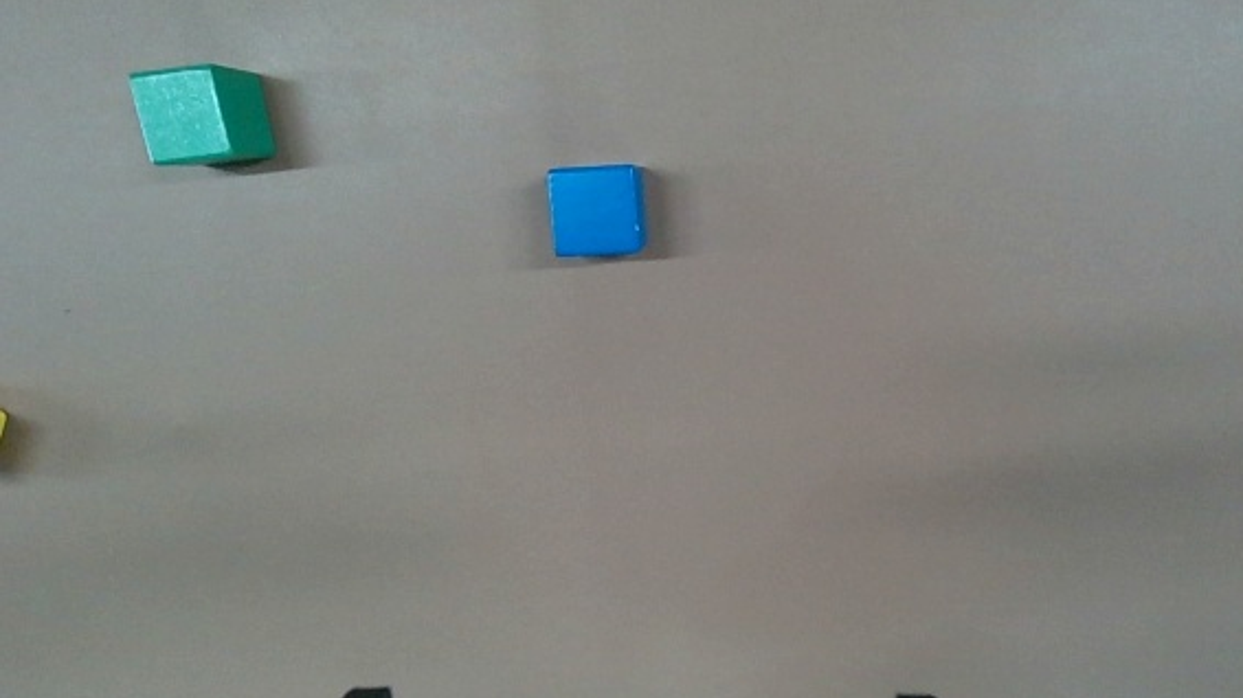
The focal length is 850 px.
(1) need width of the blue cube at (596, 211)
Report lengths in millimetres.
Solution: My estimate is 56 mm.
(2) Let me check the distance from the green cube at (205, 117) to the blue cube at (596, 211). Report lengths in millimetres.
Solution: It comes to 226 mm.
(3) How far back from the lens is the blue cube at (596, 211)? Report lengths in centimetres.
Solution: That's 48.8 cm.
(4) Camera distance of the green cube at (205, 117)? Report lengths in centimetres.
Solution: The green cube at (205, 117) sits about 47.6 cm away.
